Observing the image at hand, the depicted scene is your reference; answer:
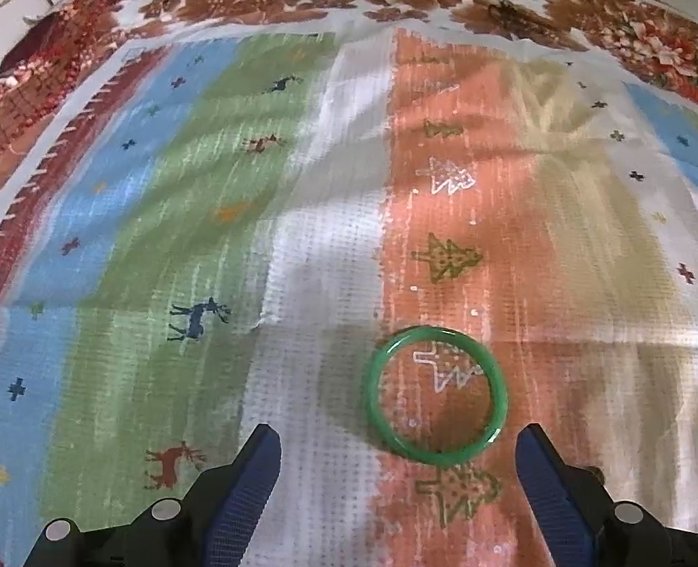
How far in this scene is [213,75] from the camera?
1.244 ft

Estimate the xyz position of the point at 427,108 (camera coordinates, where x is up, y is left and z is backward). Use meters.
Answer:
(0.155, -0.065, -0.330)

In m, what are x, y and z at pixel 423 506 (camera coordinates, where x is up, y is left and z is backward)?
(-0.100, -0.032, -0.161)

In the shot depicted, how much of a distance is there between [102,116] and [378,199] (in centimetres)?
32.7

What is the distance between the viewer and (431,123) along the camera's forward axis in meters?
0.32

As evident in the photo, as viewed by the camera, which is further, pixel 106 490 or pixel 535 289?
pixel 535 289

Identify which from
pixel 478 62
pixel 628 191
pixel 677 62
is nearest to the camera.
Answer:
pixel 628 191

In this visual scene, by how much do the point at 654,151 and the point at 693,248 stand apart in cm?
13.9

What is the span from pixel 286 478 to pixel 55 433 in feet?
0.47

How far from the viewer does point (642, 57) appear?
0.47 metres

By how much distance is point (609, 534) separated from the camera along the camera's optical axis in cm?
5.6

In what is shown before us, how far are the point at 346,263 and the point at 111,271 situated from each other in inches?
6.16

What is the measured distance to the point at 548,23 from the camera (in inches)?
19.14

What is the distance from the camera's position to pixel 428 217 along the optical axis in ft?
0.85

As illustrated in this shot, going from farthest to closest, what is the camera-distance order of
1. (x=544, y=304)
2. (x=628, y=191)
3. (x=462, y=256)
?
(x=628, y=191) → (x=462, y=256) → (x=544, y=304)

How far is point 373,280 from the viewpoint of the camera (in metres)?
0.23

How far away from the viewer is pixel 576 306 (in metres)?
0.22

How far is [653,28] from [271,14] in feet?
2.28

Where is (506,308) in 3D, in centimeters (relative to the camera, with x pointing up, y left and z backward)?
(-1.3, -9.0, -22.0)

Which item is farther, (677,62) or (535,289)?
(677,62)

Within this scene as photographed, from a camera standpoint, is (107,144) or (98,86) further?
(98,86)

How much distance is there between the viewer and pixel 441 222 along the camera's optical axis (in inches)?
10.09

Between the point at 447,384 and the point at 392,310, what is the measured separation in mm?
50
